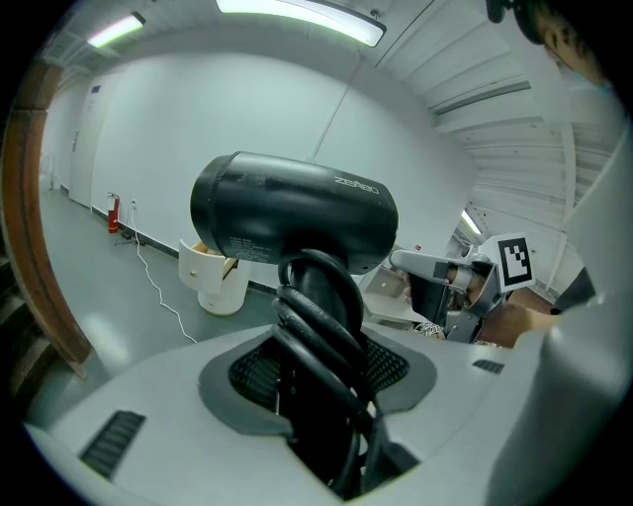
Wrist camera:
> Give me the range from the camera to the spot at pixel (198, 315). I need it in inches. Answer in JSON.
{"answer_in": 34.6}
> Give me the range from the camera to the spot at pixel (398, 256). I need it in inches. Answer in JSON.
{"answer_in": 7.1}
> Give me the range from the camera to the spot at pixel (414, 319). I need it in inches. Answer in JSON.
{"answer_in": 53.4}
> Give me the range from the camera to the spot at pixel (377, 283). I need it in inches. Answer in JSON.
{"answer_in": 61.1}
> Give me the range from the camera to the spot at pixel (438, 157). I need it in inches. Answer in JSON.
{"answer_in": 46.0}
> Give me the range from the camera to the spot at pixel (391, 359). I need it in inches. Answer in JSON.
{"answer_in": 2.5}
